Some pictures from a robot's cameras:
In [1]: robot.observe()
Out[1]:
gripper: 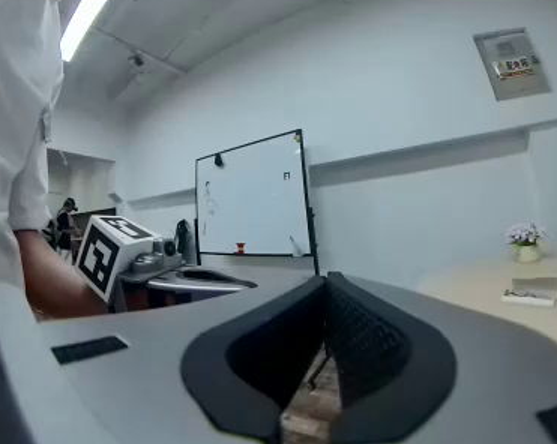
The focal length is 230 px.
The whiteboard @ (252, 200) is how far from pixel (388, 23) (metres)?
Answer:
1.81 m
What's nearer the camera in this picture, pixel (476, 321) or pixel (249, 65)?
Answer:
Pixel (476, 321)
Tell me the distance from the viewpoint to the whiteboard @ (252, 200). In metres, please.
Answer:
1.81 m
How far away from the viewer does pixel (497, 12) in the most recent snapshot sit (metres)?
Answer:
0.67 m
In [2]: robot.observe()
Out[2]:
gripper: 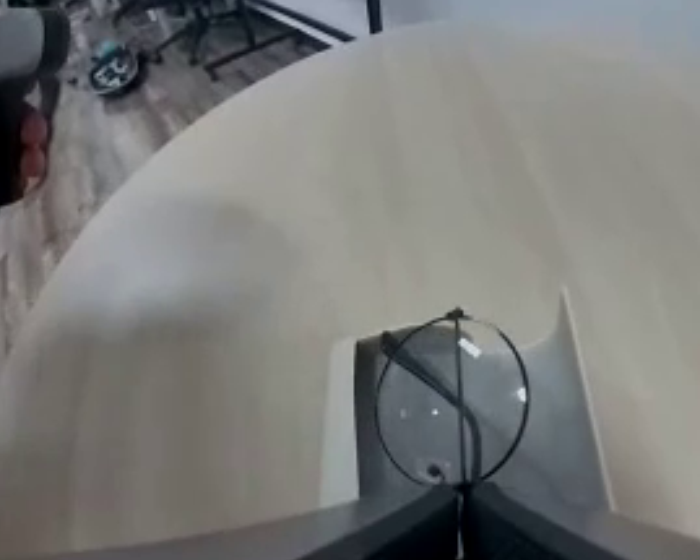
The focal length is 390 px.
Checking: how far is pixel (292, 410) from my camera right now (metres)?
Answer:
0.17 m
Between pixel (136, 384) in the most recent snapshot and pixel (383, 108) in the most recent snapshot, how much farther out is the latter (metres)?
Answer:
0.10 m
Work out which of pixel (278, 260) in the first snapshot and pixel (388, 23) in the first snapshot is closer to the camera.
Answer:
Pixel (388, 23) in the first snapshot
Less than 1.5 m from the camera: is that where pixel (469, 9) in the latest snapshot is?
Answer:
Yes
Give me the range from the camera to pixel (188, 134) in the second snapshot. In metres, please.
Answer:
0.32 m
